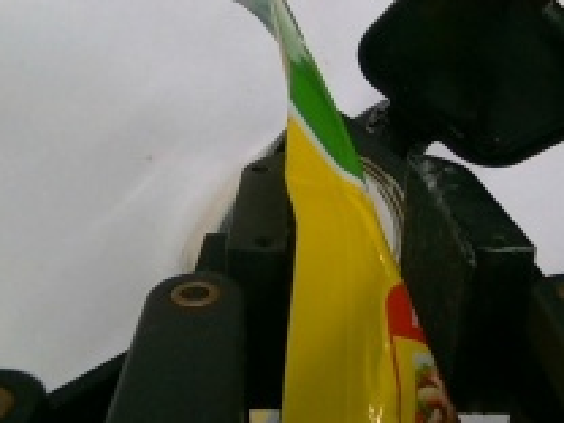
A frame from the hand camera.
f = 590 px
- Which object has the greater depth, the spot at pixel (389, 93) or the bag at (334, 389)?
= spot at pixel (389, 93)
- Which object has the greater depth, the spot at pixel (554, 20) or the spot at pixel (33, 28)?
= spot at pixel (33, 28)
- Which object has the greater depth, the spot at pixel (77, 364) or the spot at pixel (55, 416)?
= spot at pixel (77, 364)
